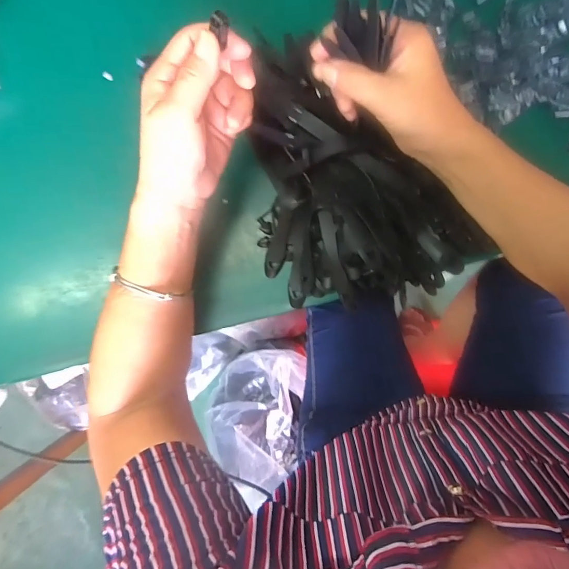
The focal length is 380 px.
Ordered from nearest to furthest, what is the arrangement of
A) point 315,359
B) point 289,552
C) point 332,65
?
point 289,552
point 332,65
point 315,359

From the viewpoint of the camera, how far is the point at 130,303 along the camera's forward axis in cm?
30.6

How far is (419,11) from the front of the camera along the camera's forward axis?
339 millimetres

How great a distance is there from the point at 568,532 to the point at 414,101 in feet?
0.868

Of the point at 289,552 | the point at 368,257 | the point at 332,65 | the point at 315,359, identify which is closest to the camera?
the point at 289,552

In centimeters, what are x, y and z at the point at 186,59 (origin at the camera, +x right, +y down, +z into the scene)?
(-6.3, -14.6, 24.8)

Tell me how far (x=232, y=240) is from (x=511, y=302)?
37.7cm

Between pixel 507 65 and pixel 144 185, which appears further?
pixel 507 65

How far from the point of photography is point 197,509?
0.249 meters

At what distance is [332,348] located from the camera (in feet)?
1.770

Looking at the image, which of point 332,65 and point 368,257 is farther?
point 368,257

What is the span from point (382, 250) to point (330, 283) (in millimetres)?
54

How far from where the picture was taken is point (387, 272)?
0.314 m

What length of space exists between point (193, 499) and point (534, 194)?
33.1cm

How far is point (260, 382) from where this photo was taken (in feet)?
2.878

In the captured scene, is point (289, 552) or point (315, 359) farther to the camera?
point (315, 359)

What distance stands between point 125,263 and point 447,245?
257mm

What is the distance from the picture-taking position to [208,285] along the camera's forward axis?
0.367m

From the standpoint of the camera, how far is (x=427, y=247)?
1.028ft

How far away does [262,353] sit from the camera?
2.655 feet

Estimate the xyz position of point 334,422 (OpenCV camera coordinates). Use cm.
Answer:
(6.7, 18.4, 51.5)

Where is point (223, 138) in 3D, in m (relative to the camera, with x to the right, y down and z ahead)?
(-0.048, -0.116, 0.305)

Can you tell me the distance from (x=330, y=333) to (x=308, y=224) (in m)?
0.245
